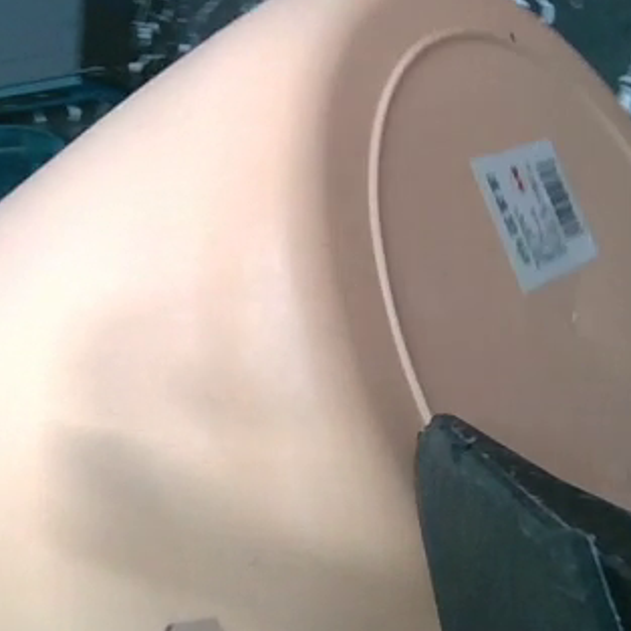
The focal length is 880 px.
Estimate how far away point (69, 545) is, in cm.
19.0
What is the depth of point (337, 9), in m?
0.18
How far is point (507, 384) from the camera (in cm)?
17.7
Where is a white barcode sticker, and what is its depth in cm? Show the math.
Position in the image: (527, 196)
Opposite edges: (510, 150), (562, 275)
Span in the image = sqrt((562 - 510)^2 + (275 - 150)^2) = 135 px
True span ≈ 3.1 cm
Depth = focal length * true span / span in the image = 880 * 3.1 / 135 = 20.2 cm
